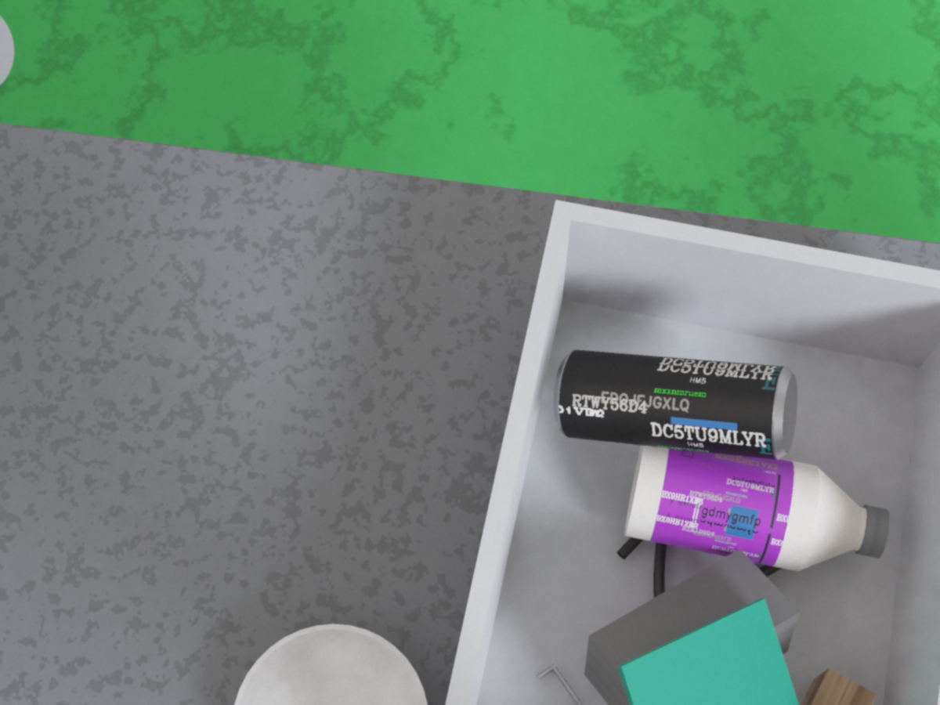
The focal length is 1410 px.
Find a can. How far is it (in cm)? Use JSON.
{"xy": [677, 403], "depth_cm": 79.3}
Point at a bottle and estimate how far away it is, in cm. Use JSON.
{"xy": [749, 508], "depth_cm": 81.7}
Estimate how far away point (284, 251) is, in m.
0.961
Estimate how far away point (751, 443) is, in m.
0.783
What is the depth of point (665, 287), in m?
0.889
